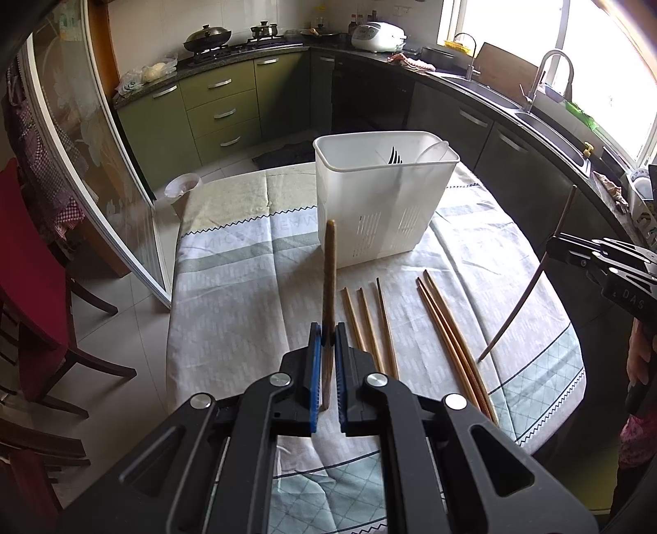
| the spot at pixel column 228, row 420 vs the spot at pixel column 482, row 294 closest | The spot at pixel column 228, row 420 |
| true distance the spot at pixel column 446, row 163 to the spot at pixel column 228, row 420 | 0.258 m |
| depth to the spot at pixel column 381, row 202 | 0.239 m |
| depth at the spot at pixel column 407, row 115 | 0.976 m |
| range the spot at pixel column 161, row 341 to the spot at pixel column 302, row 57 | 1.838 m |
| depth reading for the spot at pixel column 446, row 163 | 0.212 m |
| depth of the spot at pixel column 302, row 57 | 1.222 m |
